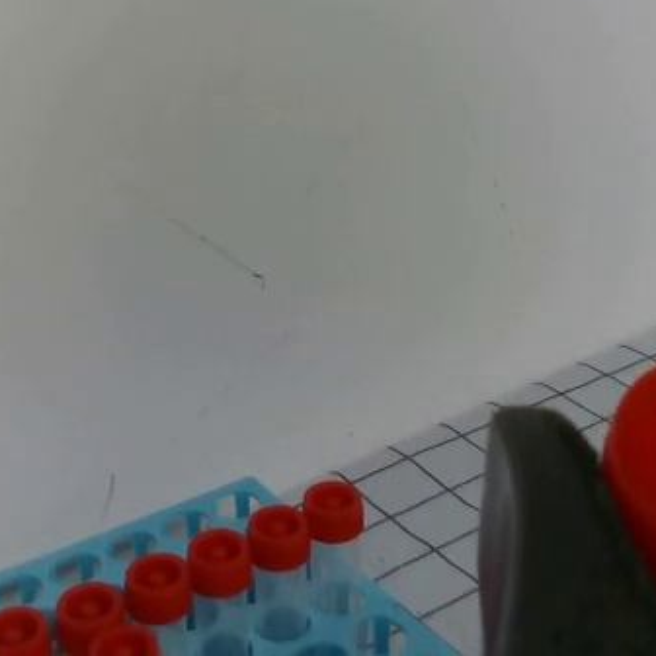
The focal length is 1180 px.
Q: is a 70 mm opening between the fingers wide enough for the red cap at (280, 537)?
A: Yes
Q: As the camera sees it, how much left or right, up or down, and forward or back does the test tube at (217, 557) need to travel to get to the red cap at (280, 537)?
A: Right by 28 mm / up by 8 mm / forward by 1 mm
